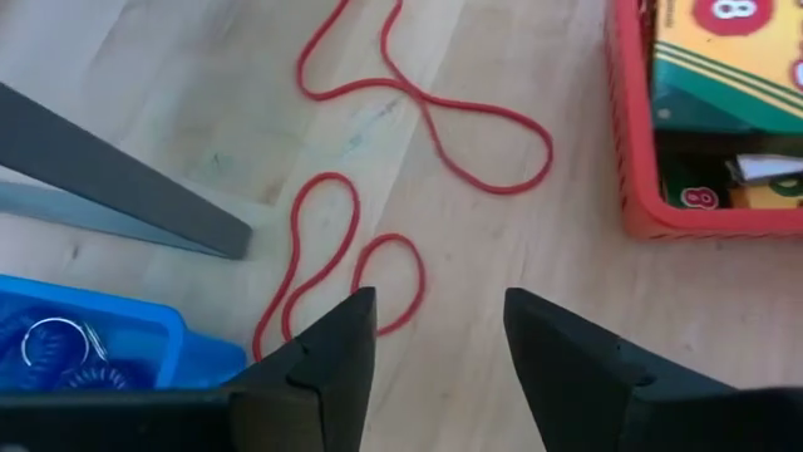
The blue basket at (x=191, y=362) is at a depth of 11.1 cm.
The red basket at (x=656, y=220) is located 5.4 cm from the end effector's fingertips.
Laterally, the blue basket at (x=191, y=362) lies away from the gripper tips by 6.9 cm to the left.
Aiming the end effector at the blue basket at (x=191, y=362) requires, in the camera image, a move down.
